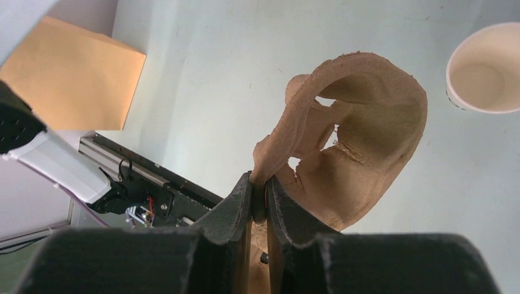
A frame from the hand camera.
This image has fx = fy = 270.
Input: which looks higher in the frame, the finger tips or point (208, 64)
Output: point (208, 64)
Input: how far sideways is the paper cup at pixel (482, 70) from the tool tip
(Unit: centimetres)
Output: right 29.6 cm
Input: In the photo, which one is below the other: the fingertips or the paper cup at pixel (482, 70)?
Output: the fingertips
